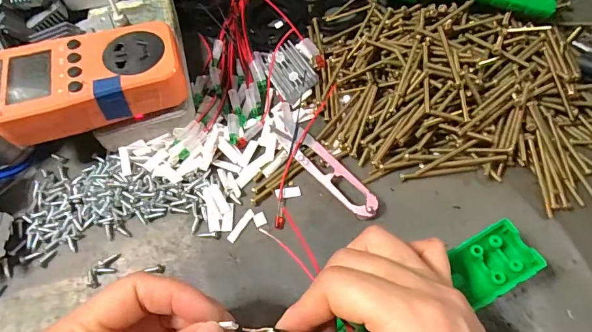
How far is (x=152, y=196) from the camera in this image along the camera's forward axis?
0.955 feet

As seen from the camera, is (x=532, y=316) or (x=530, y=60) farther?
(x=530, y=60)

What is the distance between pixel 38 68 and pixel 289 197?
19.6cm

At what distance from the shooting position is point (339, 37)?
0.35m

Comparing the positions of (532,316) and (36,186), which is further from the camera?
(36,186)

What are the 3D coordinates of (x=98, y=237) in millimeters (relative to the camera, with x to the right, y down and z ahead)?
(-141, 51, 285)

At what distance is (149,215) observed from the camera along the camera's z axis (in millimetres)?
286

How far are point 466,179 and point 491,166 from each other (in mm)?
22

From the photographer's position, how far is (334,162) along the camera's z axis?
294 mm

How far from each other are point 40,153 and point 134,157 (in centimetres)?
8.4

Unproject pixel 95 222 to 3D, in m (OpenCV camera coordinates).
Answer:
(-0.144, 0.041, 0.287)

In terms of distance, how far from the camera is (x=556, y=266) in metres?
0.25

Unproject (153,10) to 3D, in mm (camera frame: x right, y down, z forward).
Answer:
(-125, -137, 351)

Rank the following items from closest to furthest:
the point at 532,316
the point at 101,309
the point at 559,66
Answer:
the point at 101,309
the point at 532,316
the point at 559,66

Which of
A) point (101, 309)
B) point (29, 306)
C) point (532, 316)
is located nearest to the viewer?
point (101, 309)

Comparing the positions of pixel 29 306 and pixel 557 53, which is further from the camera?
pixel 557 53

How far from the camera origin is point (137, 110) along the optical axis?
0.28 m

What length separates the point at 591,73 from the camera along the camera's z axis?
0.980 ft

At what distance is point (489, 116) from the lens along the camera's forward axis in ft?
0.94

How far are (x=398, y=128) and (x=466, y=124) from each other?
0.05 metres

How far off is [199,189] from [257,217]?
0.05m

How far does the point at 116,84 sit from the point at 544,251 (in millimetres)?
300

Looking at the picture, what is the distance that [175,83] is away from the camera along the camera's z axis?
27.8 centimetres
